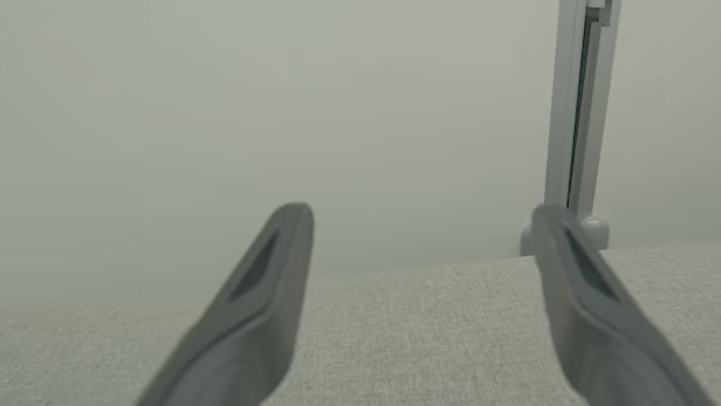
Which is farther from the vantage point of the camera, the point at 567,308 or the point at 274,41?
the point at 274,41

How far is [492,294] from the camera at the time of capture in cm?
34.2

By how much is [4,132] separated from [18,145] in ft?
0.057

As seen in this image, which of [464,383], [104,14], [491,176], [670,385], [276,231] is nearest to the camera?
[670,385]

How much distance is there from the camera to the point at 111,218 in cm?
66.3

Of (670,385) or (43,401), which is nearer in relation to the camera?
(670,385)

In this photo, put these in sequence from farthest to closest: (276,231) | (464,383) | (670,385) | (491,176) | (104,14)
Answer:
(491,176), (104,14), (464,383), (276,231), (670,385)

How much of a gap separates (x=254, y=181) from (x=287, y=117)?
0.083 meters

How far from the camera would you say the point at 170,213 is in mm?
662

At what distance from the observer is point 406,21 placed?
22.47 inches

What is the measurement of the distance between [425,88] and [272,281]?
1.760 feet

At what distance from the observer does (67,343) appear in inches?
13.51

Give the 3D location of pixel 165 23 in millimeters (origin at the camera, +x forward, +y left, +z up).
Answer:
(572, 185, 173)

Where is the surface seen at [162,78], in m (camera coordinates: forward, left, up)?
(0.596, 0.195, 0.124)

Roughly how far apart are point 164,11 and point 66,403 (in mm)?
395

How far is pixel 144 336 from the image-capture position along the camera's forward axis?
0.340 metres

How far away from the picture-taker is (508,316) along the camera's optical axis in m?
0.317

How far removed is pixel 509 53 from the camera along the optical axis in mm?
585

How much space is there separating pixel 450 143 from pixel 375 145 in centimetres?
8.3

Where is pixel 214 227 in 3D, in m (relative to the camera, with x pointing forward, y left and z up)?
(0.670, 0.160, -0.027)

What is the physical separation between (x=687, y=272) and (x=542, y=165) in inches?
12.20

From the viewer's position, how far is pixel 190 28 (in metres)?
0.574

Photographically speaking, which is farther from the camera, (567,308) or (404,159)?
(404,159)
